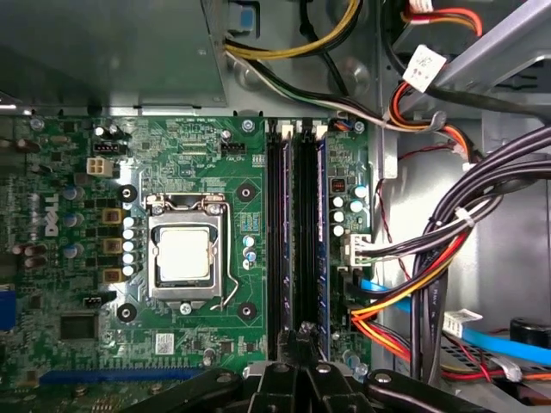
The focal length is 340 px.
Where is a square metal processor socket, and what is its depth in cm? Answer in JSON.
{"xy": [184, 247], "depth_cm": 20.9}
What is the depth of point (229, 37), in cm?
21.9
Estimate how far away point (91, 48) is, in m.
0.150
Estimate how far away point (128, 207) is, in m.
0.213
